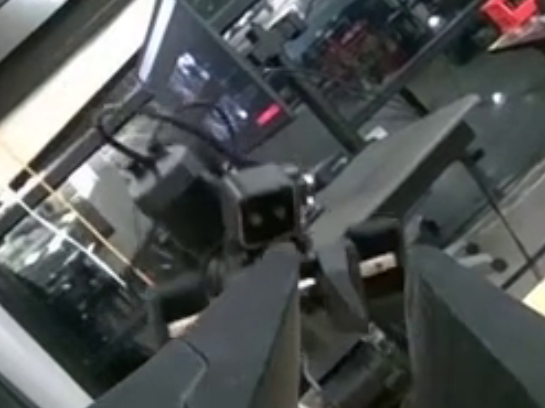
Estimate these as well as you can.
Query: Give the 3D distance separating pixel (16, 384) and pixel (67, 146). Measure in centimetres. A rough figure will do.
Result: My estimate is 115 cm.
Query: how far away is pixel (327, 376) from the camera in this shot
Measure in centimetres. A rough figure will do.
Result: Close to 68 cm.
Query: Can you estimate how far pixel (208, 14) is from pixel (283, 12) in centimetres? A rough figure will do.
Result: Close to 38 cm.
